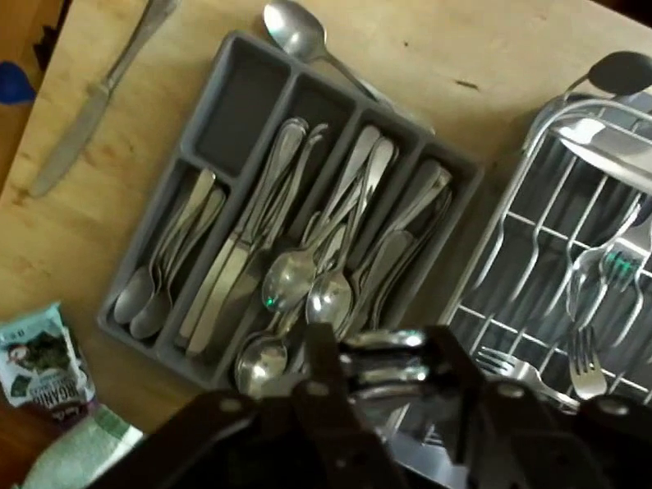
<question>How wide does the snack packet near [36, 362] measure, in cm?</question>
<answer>9.0</answer>
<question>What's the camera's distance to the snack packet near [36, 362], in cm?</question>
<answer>61.0</answer>
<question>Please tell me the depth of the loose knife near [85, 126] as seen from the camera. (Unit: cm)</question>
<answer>60.1</answer>
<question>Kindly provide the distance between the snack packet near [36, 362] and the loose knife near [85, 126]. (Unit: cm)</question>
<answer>24.1</answer>
